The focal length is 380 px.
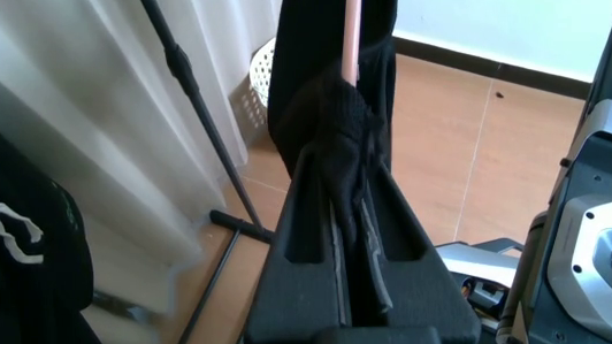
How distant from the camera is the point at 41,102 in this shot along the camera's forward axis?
57.9 cm

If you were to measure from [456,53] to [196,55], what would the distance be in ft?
3.655

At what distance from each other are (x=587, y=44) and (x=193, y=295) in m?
1.593

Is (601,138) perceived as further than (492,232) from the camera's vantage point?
No

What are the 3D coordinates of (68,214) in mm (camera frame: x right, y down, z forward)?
(-377, 67, 592)

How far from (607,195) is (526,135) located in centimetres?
114.0

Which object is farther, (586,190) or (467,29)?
(467,29)

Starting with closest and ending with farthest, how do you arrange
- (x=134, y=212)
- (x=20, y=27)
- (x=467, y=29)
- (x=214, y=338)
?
(x=20, y=27) < (x=134, y=212) < (x=214, y=338) < (x=467, y=29)

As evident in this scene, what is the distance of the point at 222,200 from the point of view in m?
1.307

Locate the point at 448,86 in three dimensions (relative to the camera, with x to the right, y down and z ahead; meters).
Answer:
(0.601, -0.362, 1.565)

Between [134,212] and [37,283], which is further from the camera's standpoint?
[134,212]

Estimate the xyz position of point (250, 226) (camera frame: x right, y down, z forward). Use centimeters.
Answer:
(-19.2, 18.5, 128.7)

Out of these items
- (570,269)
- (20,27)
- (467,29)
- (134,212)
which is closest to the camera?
(570,269)

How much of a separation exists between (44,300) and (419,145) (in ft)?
4.146

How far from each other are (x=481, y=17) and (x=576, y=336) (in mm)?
1333

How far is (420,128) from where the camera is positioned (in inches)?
57.79

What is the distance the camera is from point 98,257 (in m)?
0.836

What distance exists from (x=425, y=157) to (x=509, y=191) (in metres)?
0.310

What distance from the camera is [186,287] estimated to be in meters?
1.223

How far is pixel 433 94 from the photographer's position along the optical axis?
155.1 cm

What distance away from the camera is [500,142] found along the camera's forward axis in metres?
1.399

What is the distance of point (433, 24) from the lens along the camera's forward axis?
4.880 feet

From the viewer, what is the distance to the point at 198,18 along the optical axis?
0.873m
